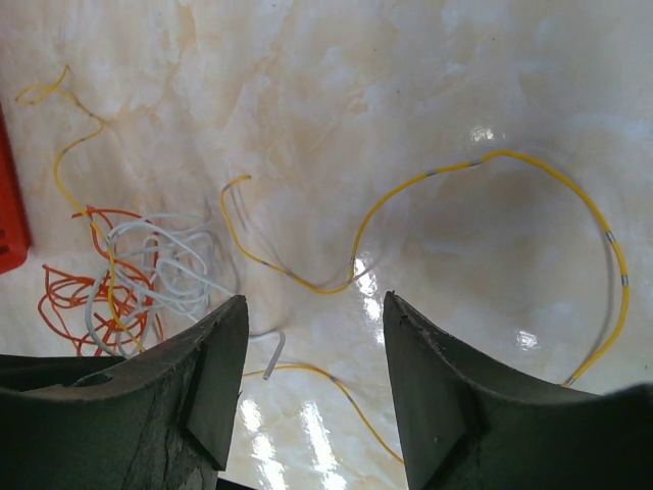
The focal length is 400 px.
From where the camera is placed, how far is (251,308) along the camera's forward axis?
22.1 cm

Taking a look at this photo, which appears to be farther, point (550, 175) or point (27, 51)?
point (27, 51)

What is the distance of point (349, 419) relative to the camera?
0.205 meters

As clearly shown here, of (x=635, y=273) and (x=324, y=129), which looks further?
(x=324, y=129)

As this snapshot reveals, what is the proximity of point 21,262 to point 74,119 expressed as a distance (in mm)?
159

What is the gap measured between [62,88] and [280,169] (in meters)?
0.182

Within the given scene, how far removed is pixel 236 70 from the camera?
17.9 cm

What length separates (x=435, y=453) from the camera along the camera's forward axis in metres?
0.083

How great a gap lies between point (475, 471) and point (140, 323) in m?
0.272

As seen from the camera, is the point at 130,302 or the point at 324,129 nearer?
the point at 324,129

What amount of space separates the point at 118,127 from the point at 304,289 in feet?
0.500

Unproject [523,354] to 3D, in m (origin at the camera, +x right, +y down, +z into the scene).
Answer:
(0.073, 0.039, 0.147)

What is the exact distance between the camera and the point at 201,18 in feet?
0.595

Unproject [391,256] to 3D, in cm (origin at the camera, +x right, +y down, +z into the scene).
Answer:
(2.7, 0.3, 16.5)

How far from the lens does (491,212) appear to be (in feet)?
0.455

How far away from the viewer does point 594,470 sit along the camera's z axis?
0.135ft

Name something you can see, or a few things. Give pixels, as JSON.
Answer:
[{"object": "long yellow wire", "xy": [500, 154]}]

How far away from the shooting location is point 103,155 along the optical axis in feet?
0.834
